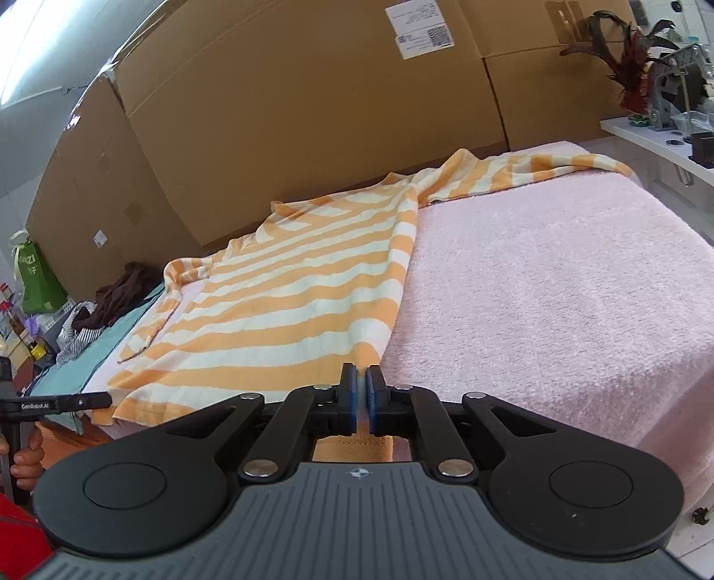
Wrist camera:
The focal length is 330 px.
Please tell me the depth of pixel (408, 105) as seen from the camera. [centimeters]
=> 41.0 centimeters
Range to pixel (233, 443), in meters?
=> 0.066 meters
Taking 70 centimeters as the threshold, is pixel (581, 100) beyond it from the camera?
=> no
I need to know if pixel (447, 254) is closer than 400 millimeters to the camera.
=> yes
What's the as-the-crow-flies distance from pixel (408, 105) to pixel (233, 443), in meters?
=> 0.466 meters
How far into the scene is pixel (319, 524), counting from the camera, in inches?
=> 1.7 inches
